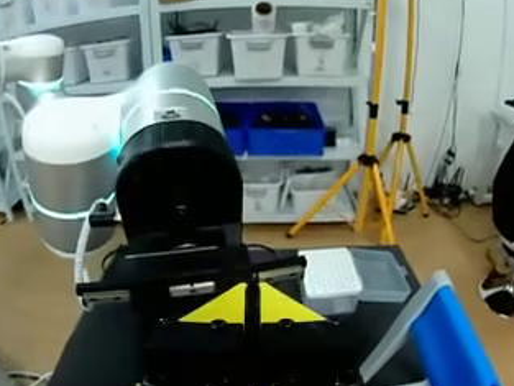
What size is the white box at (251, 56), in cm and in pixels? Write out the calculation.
Actual size ≈ 24.2 cm
Endpoints: (234, 56), (283, 56)
Size in pixels = 283 - 234 = 49 px
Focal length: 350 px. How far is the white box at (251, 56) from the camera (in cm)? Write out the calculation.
Depth = focal length × actual size / size in pixels = 350 × 24.2 / 49 = 172.9 cm
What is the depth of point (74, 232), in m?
0.311
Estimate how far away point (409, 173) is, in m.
2.387
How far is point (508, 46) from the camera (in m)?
2.040
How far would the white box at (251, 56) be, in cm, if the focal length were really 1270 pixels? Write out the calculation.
Depth = focal length × actual size / size in pixels = 1270 × 24.2 / 49 = 627.2 cm
